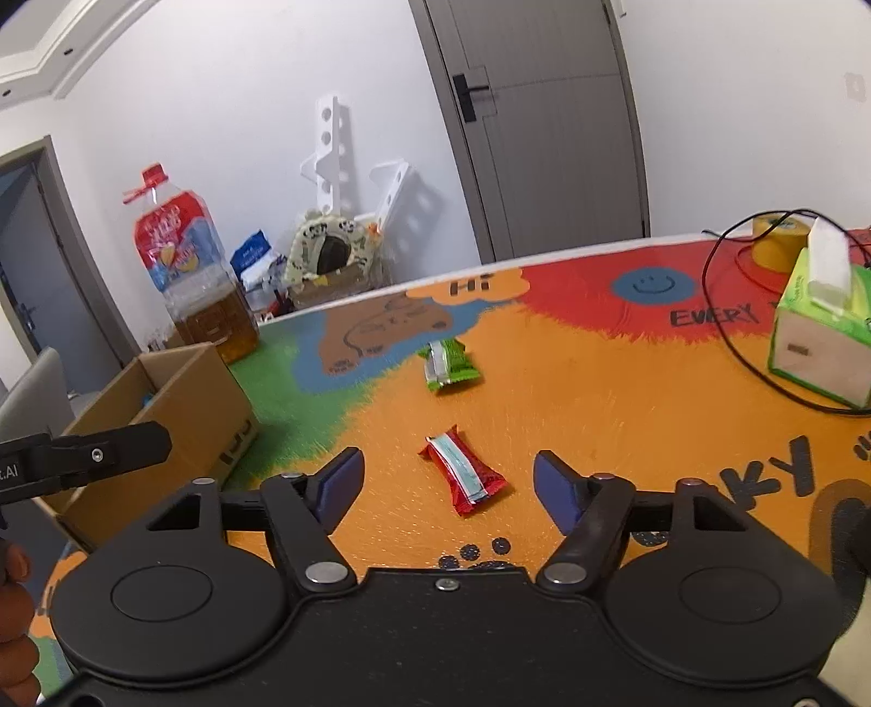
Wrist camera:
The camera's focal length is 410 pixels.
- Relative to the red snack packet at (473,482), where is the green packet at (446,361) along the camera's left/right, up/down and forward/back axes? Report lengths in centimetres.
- 1.6cm left / 7.1cm up / 9.5cm forward
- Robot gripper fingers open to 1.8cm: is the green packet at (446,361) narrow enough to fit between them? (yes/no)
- no
